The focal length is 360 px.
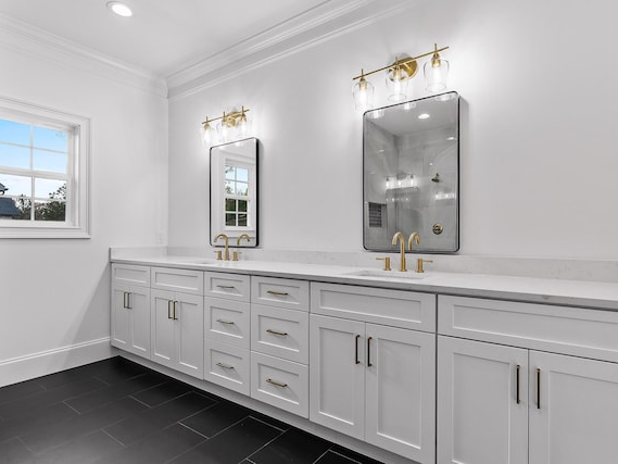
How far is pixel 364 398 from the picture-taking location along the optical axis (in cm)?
175

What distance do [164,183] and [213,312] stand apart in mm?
1934

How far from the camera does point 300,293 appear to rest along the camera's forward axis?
202cm

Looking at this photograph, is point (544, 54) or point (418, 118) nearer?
point (544, 54)

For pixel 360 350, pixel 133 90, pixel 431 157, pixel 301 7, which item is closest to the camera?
pixel 360 350

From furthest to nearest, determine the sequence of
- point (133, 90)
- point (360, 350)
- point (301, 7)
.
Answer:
1. point (133, 90)
2. point (301, 7)
3. point (360, 350)

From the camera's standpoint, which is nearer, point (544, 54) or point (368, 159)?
point (544, 54)

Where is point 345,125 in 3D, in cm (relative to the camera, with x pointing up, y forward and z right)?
(75, 253, 26)

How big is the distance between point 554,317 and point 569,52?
4.44 feet

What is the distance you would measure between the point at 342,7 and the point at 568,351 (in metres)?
2.43

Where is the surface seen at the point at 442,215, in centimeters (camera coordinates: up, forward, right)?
(10, 210, 79)

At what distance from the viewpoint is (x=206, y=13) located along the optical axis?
2.70 metres

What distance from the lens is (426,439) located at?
5.12 ft

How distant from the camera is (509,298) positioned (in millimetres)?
1365

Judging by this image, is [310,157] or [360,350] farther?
[310,157]

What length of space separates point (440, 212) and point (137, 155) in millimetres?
2986

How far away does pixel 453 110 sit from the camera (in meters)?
2.06

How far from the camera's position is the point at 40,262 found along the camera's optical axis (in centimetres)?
299

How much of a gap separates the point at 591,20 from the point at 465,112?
2.22ft

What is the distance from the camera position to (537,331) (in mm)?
1318

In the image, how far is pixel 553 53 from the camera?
178 centimetres

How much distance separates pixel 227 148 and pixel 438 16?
1.98m

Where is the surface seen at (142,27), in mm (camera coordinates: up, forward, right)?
(1612, 2904, -1307)
